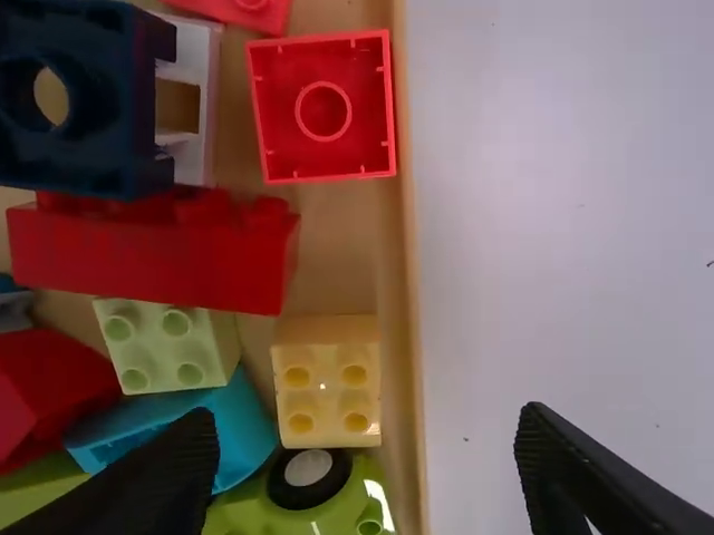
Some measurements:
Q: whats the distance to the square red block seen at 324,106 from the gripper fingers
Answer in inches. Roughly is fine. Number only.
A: 3
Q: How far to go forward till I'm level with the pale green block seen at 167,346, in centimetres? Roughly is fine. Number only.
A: 3
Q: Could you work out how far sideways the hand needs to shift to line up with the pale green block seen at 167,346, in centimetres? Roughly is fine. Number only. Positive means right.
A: -6
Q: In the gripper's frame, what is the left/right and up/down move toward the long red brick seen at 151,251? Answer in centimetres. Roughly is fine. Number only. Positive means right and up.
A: -5, 3
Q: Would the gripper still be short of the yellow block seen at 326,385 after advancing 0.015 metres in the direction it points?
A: Yes
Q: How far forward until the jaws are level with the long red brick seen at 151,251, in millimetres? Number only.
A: 25
